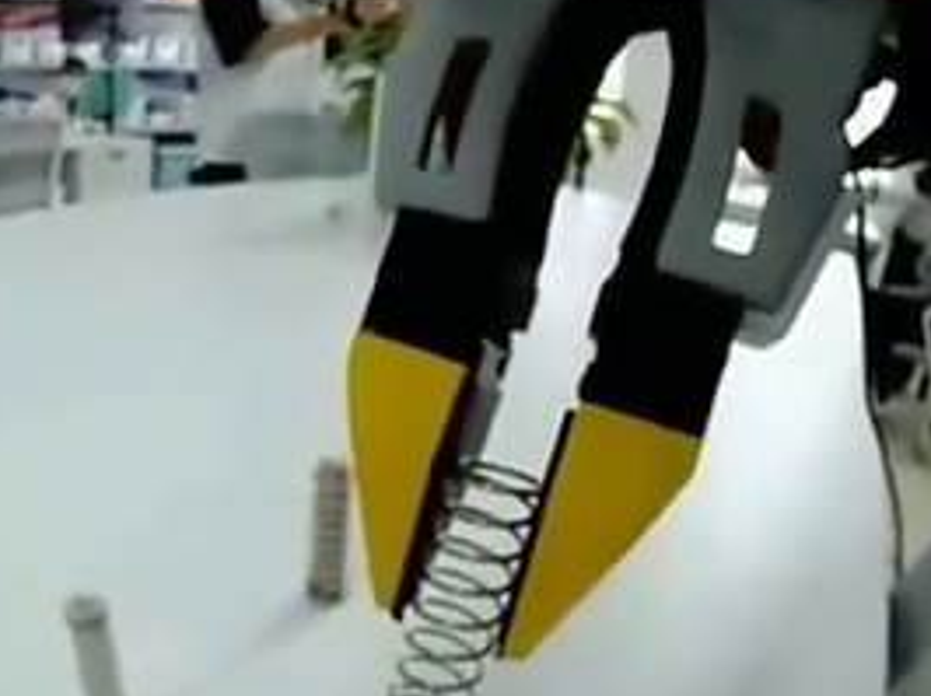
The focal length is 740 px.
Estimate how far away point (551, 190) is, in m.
0.128
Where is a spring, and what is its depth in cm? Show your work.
Location: (449, 631)
Edge pixels: (419, 592), (506, 621)
Size in pixels = √((506 − 419)² + (621 − 592)²) = 92 px
Actual size ≈ 1.6 cm
Distance from the camera = focal length × actual size ÷ size in pixels = 740 × 1.6 ÷ 92 = 12.9 cm
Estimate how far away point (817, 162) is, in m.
0.101
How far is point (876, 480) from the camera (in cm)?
43.6
